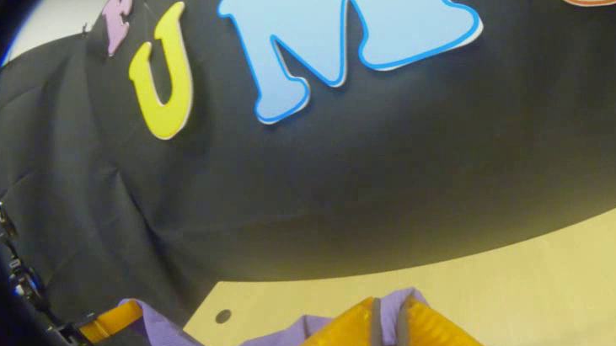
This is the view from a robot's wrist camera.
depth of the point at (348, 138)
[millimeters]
362 mm
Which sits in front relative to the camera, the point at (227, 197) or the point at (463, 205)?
the point at (463, 205)
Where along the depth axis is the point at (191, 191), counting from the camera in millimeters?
604 mm
